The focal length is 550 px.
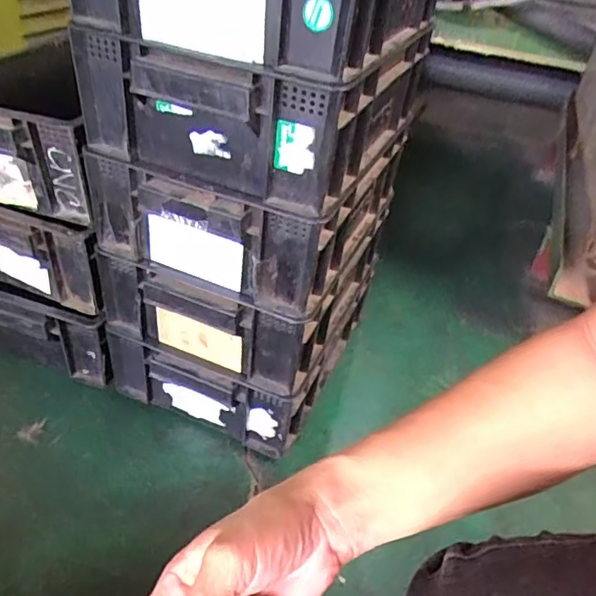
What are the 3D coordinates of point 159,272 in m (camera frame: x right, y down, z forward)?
(-0.139, -0.026, 0.554)

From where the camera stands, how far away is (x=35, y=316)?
655 millimetres

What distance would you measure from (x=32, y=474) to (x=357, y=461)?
0.469m

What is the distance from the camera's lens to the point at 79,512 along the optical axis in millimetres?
586

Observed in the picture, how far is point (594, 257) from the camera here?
840mm

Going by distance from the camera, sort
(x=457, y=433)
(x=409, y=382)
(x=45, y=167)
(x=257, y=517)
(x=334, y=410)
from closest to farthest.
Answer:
(x=257, y=517), (x=457, y=433), (x=45, y=167), (x=334, y=410), (x=409, y=382)

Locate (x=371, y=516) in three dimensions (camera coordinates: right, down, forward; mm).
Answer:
(38, 114, 288)

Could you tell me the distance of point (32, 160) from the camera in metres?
0.559

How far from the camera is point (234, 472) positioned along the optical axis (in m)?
0.640

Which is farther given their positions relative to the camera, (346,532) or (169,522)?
(169,522)

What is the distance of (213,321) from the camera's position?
55.7 cm

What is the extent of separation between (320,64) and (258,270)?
0.620ft

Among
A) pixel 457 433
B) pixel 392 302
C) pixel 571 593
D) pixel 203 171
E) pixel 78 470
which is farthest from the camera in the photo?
pixel 392 302

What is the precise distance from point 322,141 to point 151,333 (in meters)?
0.311

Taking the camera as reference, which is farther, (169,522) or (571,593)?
(169,522)

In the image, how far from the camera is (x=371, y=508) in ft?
0.948

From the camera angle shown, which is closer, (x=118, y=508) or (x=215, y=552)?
(x=215, y=552)

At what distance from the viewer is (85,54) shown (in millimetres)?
461

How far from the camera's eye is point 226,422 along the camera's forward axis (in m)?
0.663

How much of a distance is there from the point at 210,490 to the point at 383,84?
0.463 metres

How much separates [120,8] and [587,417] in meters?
0.427

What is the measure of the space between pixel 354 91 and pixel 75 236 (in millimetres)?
341

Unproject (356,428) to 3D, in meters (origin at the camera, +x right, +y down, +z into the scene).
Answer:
(0.077, 0.171, 0.722)
